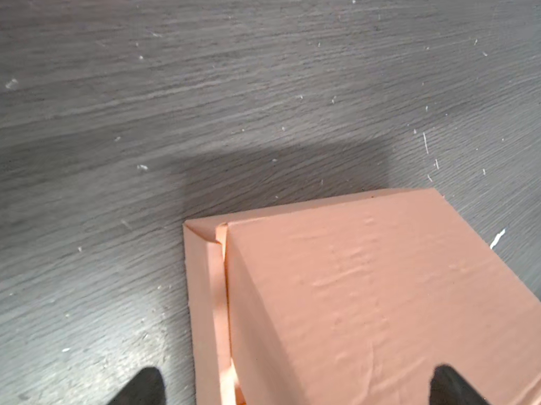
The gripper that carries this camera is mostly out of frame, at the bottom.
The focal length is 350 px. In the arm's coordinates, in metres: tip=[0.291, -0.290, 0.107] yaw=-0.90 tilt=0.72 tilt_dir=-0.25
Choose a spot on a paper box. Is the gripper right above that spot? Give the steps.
Paper box: at (345, 292)
Spot straight below the gripper: (201, 312)
Error right in the picture ~ 0.042 m
Error up in the picture ~ 0.011 m
Picture right, in the arm's axes = (cos(yaw), sin(yaw)) = (cos(-0.90), sin(-0.90)) = (0.622, -0.783)
Picture up, in the arm's axes = (-sin(yaw), cos(yaw)) = (0.783, 0.622)
Move = error right * picture right + error up * picture up = 0.042 * (0.622, -0.783) + 0.011 * (0.783, 0.622) = (0.035, -0.026) m
Goal = tip + move = (0.291, -0.290) + (0.035, -0.026) = (0.326, -0.316) m
Length of the move = sqrt(0.035**2 + (-0.026)**2) = 0.044 m
Lined up (within 0.02 m)? 0.044 >= 0.02, so no
